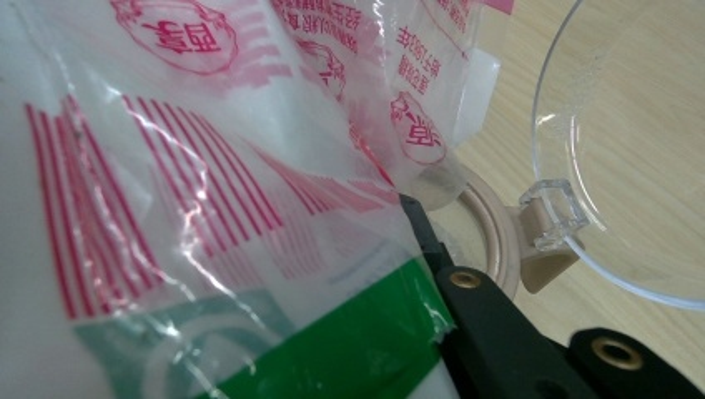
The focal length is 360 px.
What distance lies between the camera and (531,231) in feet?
0.402

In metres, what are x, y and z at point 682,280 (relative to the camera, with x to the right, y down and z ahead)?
(0.188, 0.045, 0.203)

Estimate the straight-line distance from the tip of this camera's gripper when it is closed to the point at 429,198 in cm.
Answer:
3.0

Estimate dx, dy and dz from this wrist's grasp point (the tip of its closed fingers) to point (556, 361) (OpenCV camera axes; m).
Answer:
(0.022, 0.016, -0.058)

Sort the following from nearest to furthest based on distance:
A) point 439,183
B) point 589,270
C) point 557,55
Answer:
point 557,55 → point 439,183 → point 589,270

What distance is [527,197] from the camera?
0.121 m

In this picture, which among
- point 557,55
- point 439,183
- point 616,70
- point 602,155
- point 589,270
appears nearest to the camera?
point 557,55

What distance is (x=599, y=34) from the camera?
97 millimetres

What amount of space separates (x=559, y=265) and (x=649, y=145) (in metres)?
0.172

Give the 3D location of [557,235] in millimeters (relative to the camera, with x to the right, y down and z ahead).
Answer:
(65, 11, 113)

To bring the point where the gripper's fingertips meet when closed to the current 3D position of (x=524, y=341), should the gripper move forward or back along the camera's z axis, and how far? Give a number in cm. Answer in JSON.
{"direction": "back", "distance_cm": 5.4}

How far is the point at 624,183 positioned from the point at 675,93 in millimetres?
100

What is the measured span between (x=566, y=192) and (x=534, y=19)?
0.908 ft

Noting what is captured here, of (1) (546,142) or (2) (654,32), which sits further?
(2) (654,32)

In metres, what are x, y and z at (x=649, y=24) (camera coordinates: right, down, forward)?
(0.255, -0.151, 0.307)

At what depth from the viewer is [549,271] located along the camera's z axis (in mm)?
155

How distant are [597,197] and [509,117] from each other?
0.081 m

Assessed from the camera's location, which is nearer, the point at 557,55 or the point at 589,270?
the point at 557,55

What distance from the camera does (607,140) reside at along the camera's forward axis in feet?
0.825

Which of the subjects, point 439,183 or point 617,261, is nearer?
point 439,183

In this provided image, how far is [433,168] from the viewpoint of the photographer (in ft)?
0.428

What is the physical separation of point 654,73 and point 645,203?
124 mm

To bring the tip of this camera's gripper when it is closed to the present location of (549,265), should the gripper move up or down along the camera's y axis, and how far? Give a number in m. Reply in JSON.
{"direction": "down", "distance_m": 0.019}

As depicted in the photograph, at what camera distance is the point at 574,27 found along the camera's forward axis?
0.321 ft

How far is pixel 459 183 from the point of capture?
0.423 feet

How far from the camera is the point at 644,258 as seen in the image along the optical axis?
21.0 cm

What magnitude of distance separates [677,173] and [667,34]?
14.6 cm
